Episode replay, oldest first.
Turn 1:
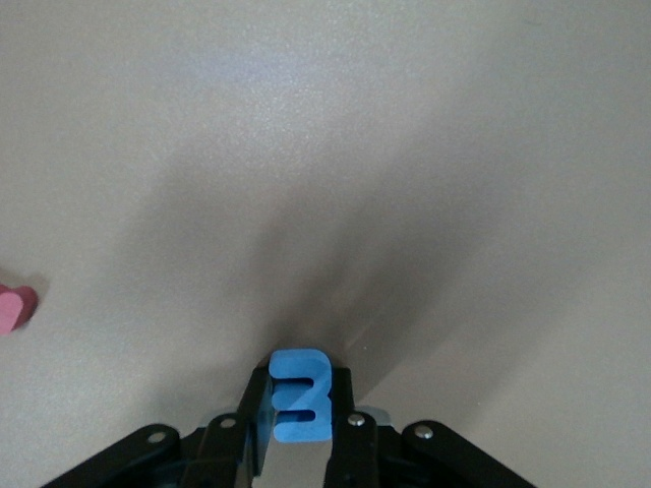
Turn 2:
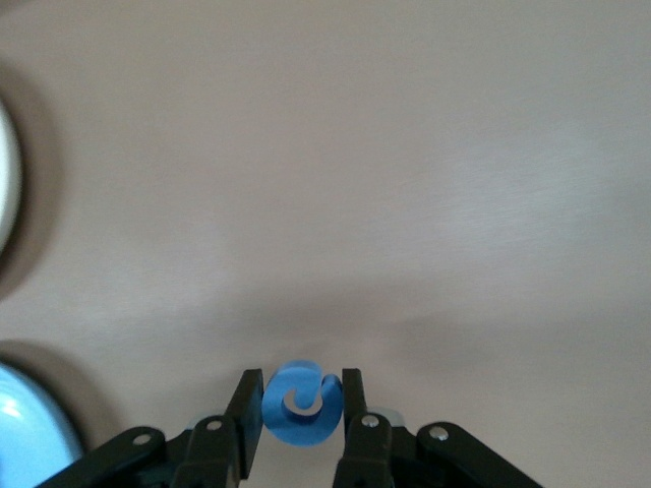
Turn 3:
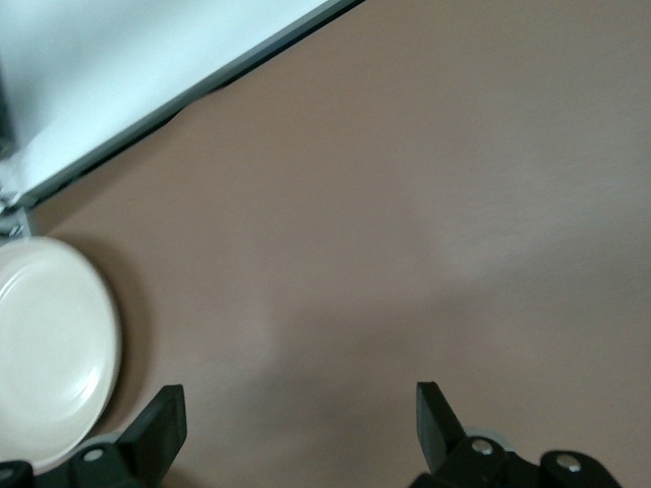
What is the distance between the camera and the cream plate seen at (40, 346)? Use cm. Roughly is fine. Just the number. 37
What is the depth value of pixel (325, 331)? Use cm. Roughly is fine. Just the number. 30
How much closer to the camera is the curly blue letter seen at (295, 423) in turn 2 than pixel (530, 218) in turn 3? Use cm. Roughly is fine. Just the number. 13
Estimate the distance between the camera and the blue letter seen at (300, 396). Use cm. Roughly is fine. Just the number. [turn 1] 15
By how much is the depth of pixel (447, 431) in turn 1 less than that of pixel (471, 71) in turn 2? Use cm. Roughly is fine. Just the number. 12
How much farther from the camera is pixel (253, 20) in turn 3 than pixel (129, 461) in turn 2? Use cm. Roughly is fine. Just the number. 24
